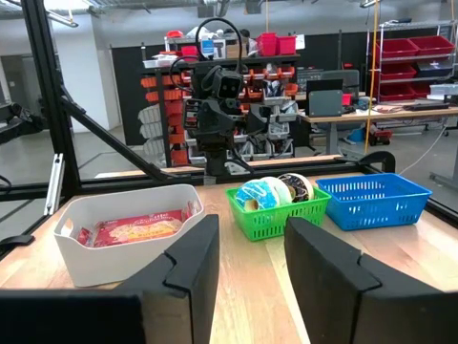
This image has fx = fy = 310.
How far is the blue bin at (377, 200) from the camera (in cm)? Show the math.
Actual size ≈ 15.0 cm
Opposite edges: (328, 205), (428, 196)
Size in pixels = √((428 - 328)² + (205 - 196)²) = 100 px
Depth = focal length × actual size / size in pixels = 310 × 15.0 / 100 = 46.5 cm
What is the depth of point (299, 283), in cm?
9.0
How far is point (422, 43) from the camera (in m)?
4.308
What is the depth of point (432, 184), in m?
2.797
